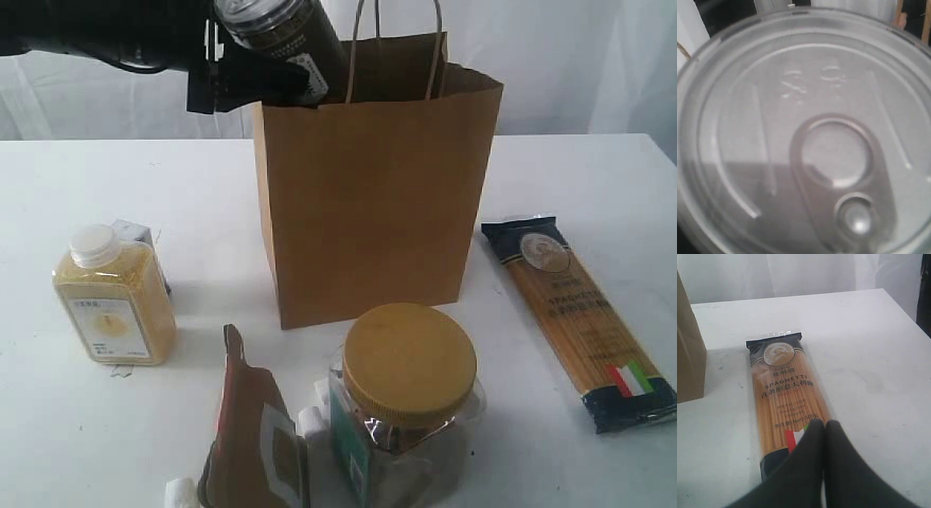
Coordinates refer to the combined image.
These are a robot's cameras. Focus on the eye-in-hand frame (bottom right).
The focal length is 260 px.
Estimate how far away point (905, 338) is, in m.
0.497
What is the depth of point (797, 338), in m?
0.473
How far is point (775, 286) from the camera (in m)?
0.768
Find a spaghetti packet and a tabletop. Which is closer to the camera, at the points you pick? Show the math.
Spaghetti packet: at (786, 397), depth: about 33.5 cm
Tabletop: at (878, 359), depth: about 44.5 cm
Depths: 33.5 < 44.5
Answer: spaghetti packet
